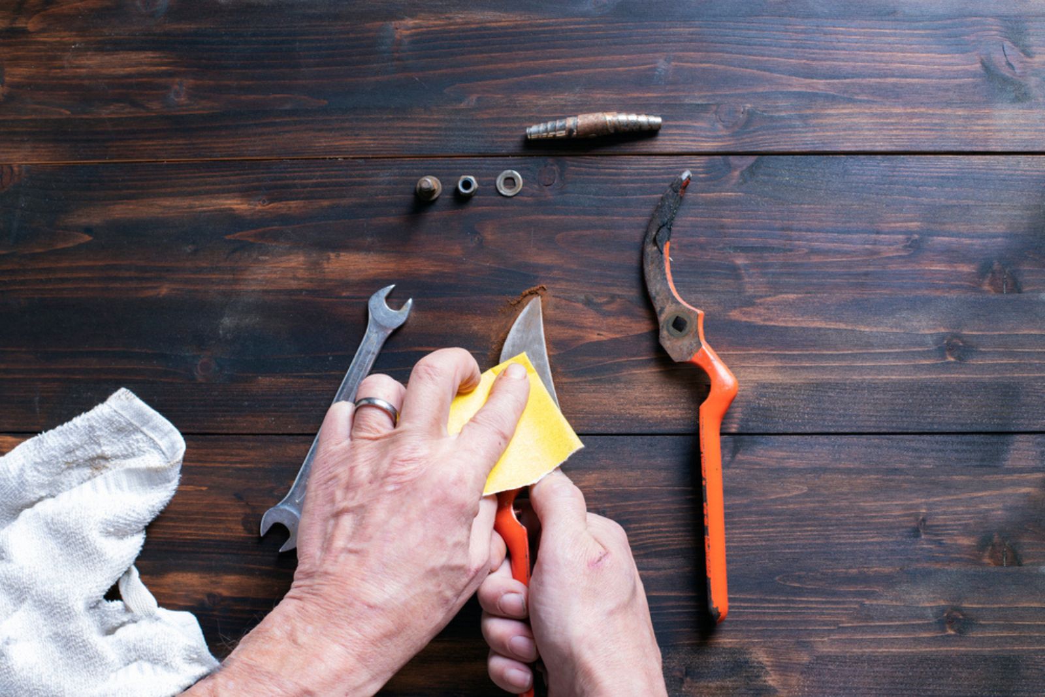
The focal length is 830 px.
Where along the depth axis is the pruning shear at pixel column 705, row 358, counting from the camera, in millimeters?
Approximately 380mm.
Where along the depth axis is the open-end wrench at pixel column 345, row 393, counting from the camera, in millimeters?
Approximately 391mm.
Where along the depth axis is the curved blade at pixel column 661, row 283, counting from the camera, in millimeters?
Approximately 388mm.
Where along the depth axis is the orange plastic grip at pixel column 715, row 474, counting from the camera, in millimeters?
Approximately 375mm.
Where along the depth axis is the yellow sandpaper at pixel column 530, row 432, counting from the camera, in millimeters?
Approximately 362mm.
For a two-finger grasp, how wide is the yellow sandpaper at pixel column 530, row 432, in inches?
Around 1.9in across.
